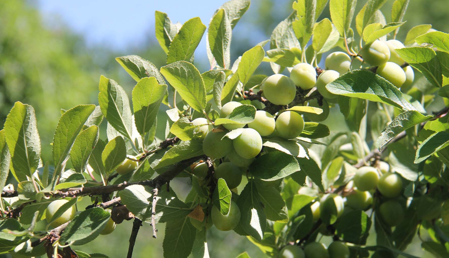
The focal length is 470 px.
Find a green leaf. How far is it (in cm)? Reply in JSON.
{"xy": [369, 89], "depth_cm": 31.4}
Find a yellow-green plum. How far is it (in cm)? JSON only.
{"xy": [279, 90], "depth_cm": 33.0}
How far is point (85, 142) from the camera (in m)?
0.32
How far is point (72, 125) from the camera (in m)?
0.30
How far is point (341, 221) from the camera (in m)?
0.44
